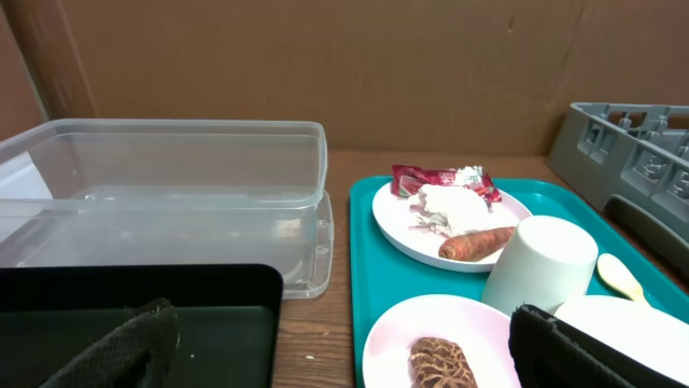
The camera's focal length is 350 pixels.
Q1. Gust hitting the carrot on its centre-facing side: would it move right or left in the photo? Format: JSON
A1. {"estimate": "right"}

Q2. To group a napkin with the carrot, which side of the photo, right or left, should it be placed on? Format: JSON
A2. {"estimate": "right"}

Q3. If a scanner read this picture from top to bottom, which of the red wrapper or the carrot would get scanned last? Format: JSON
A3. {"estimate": "the carrot"}

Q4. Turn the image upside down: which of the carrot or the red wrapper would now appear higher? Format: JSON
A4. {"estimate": "the carrot"}

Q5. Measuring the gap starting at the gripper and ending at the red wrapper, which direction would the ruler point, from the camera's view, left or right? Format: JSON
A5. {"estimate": "right"}

